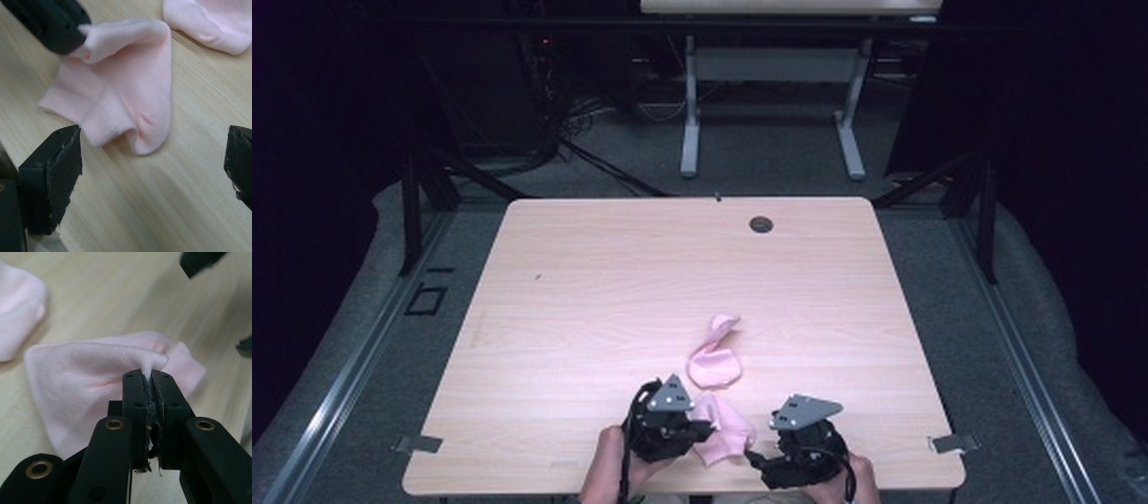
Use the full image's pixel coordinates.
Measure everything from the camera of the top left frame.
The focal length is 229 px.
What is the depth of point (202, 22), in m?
0.169
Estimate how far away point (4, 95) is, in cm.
16.1
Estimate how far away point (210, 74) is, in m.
0.168
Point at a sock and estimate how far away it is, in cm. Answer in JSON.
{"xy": [126, 88], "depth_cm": 15.6}
